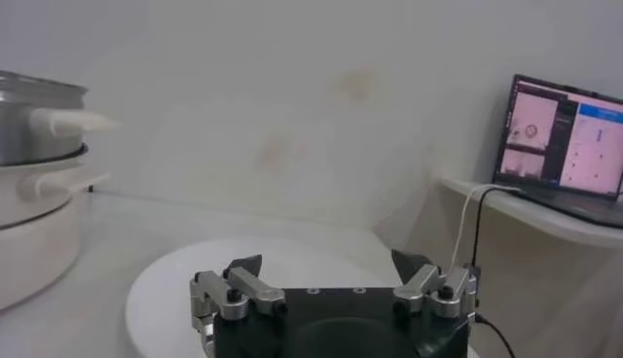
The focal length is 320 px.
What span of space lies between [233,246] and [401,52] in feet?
1.767

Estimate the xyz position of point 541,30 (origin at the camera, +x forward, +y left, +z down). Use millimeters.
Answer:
(737, -529, -358)

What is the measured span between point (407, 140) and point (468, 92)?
18.2cm

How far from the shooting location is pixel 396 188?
2.536 ft

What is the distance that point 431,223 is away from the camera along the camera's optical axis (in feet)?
2.653

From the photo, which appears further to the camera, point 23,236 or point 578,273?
point 578,273

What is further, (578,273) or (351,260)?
(578,273)

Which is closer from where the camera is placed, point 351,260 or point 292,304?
point 292,304

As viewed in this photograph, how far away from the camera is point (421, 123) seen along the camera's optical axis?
745 millimetres

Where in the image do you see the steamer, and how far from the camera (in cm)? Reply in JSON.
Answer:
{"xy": [34, 186], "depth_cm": 29.2}

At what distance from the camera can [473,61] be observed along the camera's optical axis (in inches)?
28.74

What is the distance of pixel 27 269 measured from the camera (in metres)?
0.316

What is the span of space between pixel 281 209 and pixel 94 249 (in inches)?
14.67

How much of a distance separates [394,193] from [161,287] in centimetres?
56.1

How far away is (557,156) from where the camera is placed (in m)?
0.757

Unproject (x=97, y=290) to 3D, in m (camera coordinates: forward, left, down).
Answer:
(0.370, 0.252, 0.123)

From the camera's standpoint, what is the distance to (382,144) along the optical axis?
2.434 feet

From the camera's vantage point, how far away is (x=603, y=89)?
0.797 m
